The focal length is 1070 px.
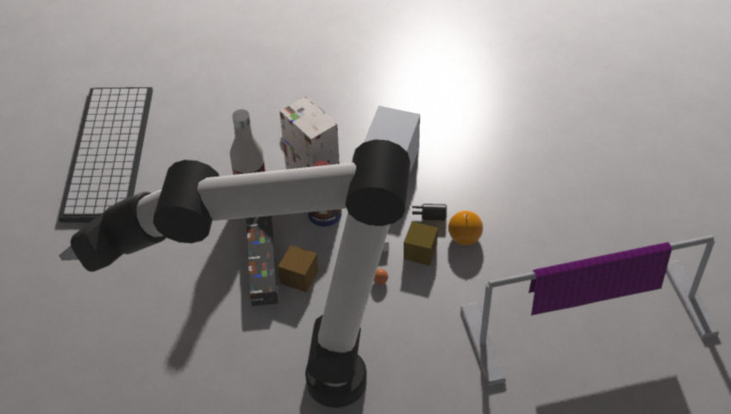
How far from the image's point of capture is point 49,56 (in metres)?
2.327

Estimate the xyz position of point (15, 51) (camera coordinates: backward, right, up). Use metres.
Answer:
(-2.340, -0.764, 0.339)

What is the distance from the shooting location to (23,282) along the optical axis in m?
1.930

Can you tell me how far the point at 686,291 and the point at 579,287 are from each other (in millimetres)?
251

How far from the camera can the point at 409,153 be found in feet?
6.675

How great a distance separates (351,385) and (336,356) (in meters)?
0.106

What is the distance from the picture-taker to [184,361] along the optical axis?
5.953 ft

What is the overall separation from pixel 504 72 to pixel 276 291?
0.744m

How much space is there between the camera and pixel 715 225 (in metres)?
1.987

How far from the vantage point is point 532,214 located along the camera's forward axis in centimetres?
201.3

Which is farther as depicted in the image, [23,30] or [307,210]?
[23,30]

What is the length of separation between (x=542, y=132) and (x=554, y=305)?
0.499m

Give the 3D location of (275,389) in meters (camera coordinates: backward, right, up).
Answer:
(-1.777, -0.149, -0.302)

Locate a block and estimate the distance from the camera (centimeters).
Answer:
[420, 243], 190.8 centimeters

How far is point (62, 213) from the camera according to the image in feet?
6.614

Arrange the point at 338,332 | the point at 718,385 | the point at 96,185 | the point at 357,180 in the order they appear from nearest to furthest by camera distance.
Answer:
the point at 357,180
the point at 338,332
the point at 718,385
the point at 96,185

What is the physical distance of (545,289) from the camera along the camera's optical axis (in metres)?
1.726

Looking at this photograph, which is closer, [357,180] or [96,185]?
[357,180]
